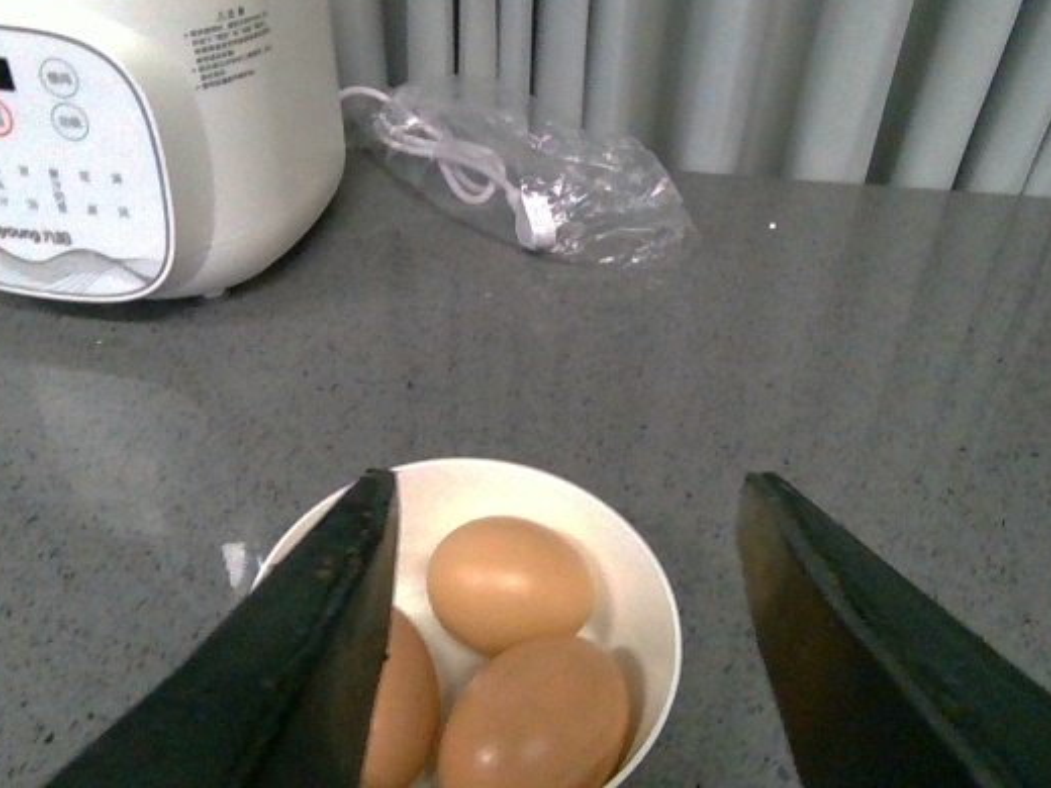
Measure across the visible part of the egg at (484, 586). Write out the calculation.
Physical span ≈ 4.8 cm
Opposite edges: (431, 600), (584, 561)
Span in the image = √((584 − 431)² + (600 − 561)²) = 158 px
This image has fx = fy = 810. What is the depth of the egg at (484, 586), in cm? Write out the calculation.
Distance = focal length × physical span / span in the image = 810 × 4.8 / 158 = 24.6 cm
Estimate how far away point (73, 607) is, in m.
0.272
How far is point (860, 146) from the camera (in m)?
0.599
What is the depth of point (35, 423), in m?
0.351
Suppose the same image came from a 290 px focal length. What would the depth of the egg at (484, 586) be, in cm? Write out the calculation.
Distance = focal length × physical span / span in the image = 290 × 4.8 / 158 = 8.8 cm
